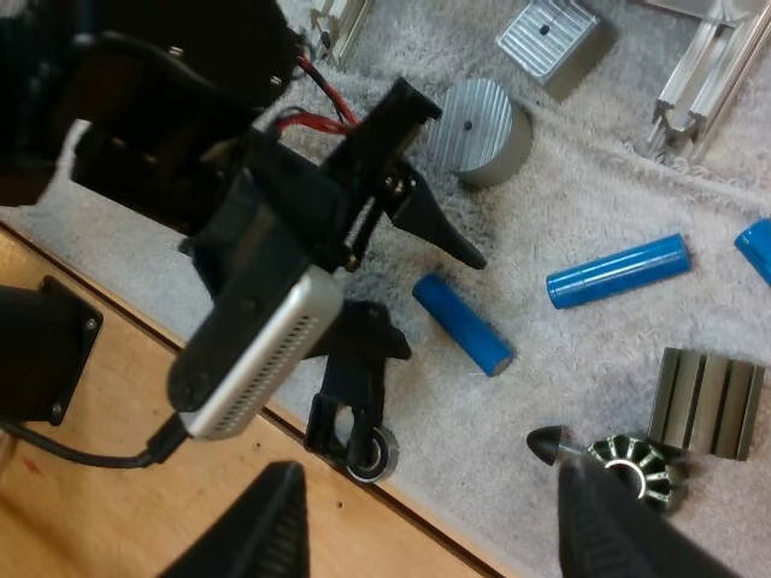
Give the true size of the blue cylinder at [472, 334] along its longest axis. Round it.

0.07 m

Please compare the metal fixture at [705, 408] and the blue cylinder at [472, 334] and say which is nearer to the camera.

the metal fixture

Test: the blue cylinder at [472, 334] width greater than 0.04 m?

no

